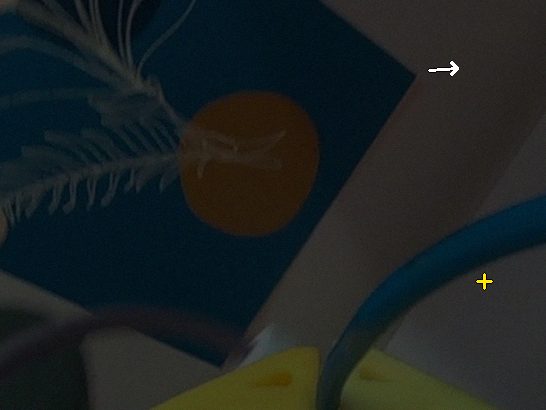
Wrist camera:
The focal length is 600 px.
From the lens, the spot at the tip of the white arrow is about 68.6 centimeters away.
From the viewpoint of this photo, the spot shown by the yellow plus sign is 62.0 centimeters away.
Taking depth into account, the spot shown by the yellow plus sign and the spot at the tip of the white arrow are 25.0 centimeters apart.
